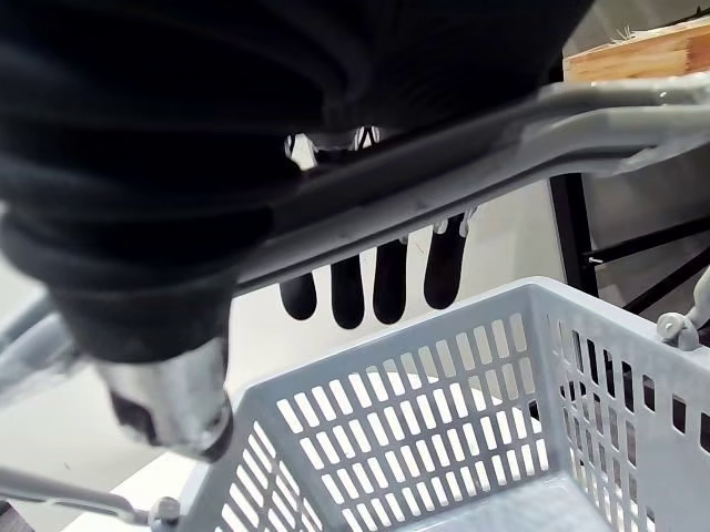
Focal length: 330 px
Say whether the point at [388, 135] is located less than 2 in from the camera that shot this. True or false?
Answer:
False.
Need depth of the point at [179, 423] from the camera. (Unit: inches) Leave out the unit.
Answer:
2.9
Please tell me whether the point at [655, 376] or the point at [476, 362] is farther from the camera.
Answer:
point at [476, 362]
